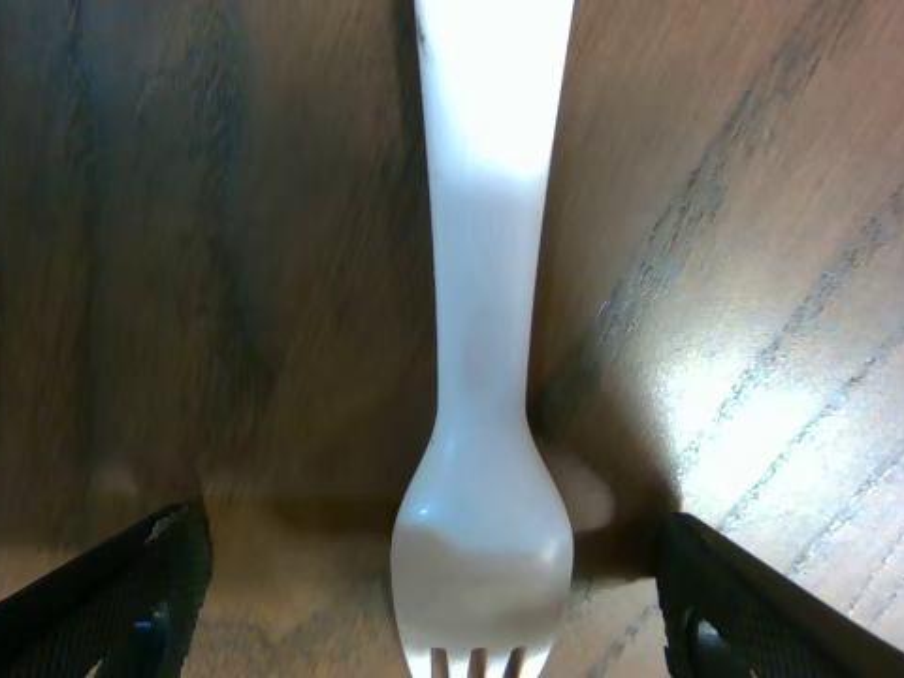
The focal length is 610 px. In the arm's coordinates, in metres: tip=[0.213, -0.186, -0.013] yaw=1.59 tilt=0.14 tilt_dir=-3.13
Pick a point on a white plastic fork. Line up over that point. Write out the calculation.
White plastic fork: pixel (481, 537)
Spot straight below the gripper: (422, 561)
Offset right in the image: about 0.008 m
Offset up in the image: about 0.011 m
Image right, in the arm's axes = (cos(yaw), sin(yaw)) = (cos(1.59), sin(1.59)) = (-0.019, 1.000)
Image up, in the arm's axes = (-sin(yaw), cos(yaw)) = (-1.000, -0.019)
Move = offset right * image right + offset up * image up = 0.008 * (-0.019, 1.000) + 0.011 * (-1.000, -0.019) = (-0.011, 0.008) m
Goal = tip + move = (0.213, -0.186) + (-0.011, 0.008) = (0.202, -0.178) m
Distance to move = sqrt((-0.011)^2 + 0.008^2) = 0.014 m
Lined up already (within 0.02 m)? 0.014 < 0.02, so yes
